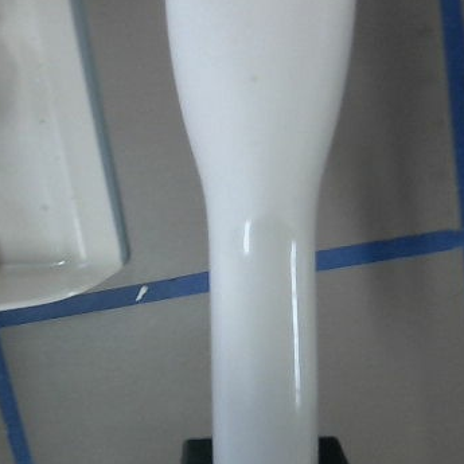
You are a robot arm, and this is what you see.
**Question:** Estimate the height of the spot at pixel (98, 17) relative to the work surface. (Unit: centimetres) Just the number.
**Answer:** 0.0

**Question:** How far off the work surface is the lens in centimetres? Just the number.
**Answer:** 28.7

